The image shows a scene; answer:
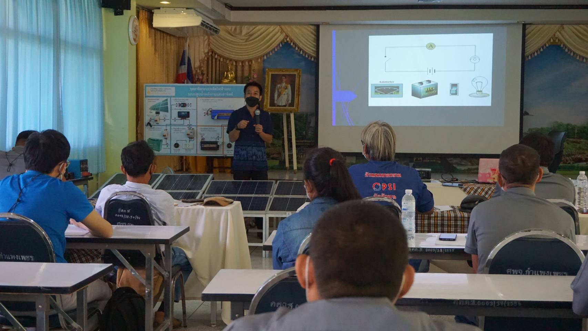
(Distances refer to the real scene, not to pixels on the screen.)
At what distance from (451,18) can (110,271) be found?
803cm

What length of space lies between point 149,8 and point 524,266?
285 inches

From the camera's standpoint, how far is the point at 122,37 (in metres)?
6.67

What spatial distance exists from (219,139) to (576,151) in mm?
6754

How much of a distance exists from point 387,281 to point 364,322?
0.08 meters

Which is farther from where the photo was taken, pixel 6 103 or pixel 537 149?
pixel 6 103

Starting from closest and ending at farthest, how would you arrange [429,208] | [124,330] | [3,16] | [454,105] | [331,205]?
[331,205] < [124,330] < [429,208] < [3,16] < [454,105]

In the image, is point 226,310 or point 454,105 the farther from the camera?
point 454,105

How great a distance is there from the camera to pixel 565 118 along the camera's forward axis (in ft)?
32.4

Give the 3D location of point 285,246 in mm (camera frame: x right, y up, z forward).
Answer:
(-34, -310, 2047)

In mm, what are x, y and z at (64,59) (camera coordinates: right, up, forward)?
(-2460, 1133, 5742)

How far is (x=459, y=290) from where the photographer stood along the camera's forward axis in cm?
174

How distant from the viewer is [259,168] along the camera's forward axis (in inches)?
221

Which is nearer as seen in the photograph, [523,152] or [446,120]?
[523,152]

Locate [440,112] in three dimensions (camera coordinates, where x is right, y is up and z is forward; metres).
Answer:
(2.46, 0.90, 9.02)

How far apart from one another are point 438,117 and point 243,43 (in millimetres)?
3739

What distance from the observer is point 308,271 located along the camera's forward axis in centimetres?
87

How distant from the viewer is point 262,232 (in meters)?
5.67

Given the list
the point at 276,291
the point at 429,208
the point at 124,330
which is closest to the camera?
the point at 276,291

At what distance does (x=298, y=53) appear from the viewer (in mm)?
10047

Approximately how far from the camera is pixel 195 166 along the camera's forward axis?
9484 millimetres

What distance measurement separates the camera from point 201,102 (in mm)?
7488

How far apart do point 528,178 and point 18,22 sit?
185 inches
